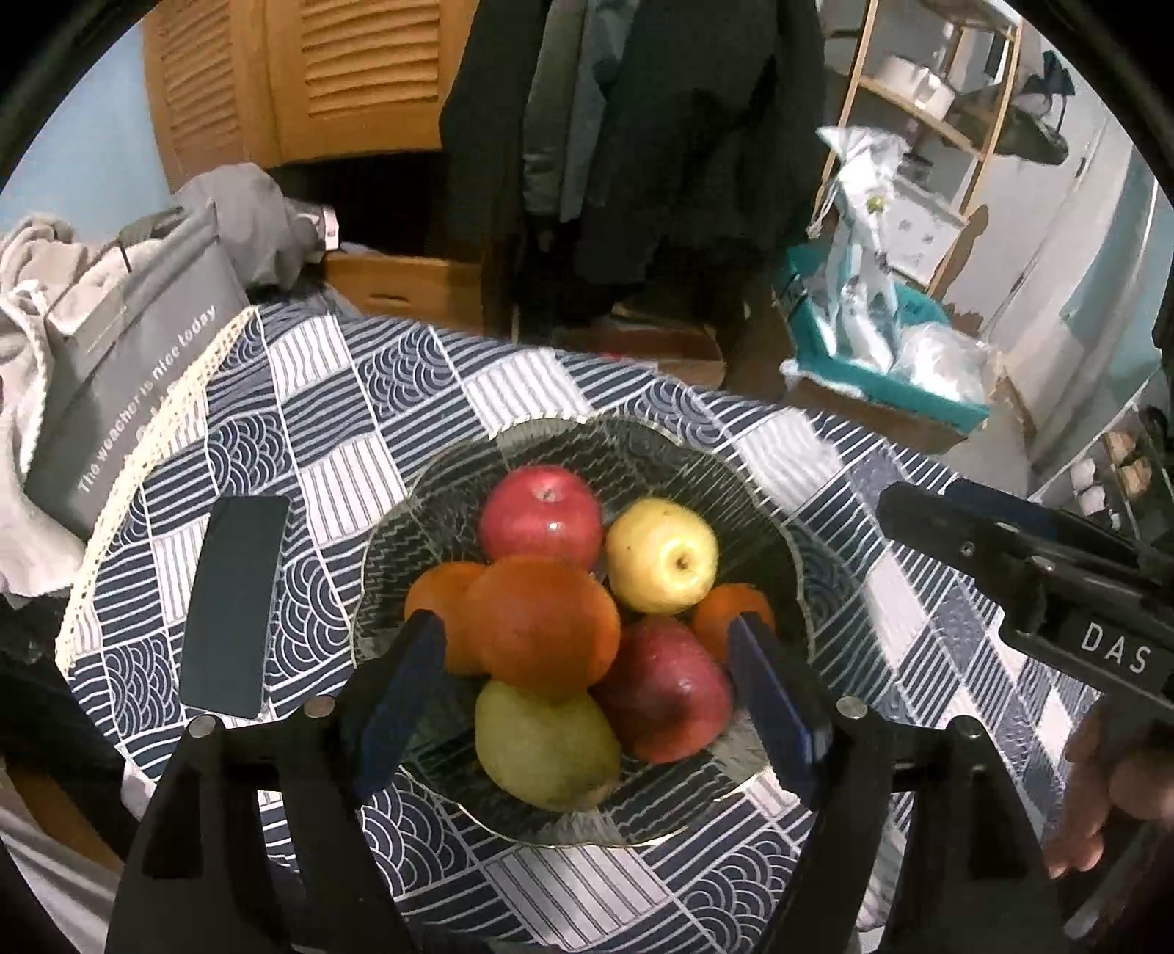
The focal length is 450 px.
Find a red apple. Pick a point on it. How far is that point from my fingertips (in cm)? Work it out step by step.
Where the fingertips would meet: at (583, 612), depth ≈ 13.1 cm
Red apple: at (541, 519), depth ≈ 22.8 cm
Ahead = object depth − fingertip depth = 22.8 − 13.1 = 9.7 cm
Right of the fingertips ≈ -2.1 cm
Down from the fingertips ≈ -2.2 cm
Total distance = √(ahead² + right² + down²) = √(9.7² + (-2.1)² + (-2.2)²) = 10.2 cm
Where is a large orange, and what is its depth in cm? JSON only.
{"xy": [544, 625], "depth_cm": 16.6}
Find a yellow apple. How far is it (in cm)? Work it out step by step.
Pixel: (661, 553)
Edges: (660, 614), (663, 498)
Apparent size = √((663 − 660)² + (614 − 498)²) = 116 px
Actual size ≈ 6.0 cm
Depth = focal length × actual size ÷ apparent size = 450 × 6.0 ÷ 116 = 23.3 cm
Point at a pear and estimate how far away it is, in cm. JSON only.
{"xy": [544, 742], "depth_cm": 16.6}
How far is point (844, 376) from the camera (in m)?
0.46
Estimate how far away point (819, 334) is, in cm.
45.9
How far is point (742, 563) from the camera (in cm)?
26.2
